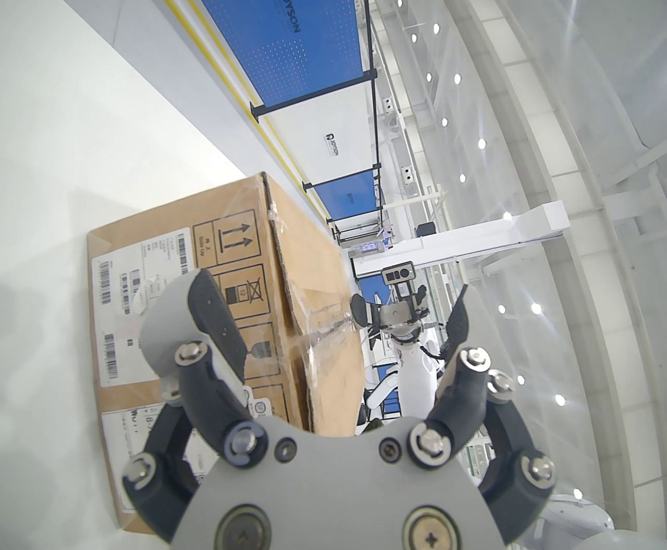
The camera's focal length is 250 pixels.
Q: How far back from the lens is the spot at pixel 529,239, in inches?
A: 170.1 in.
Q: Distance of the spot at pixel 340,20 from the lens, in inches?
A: About 62.3 in from the camera.
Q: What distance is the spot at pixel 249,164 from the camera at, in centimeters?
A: 205.5 cm.
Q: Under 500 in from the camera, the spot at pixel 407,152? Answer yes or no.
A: Yes
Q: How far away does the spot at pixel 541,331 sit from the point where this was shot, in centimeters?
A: It's about 500.4 cm away.
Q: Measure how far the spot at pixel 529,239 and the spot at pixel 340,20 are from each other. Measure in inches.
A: I get 177.2 in.
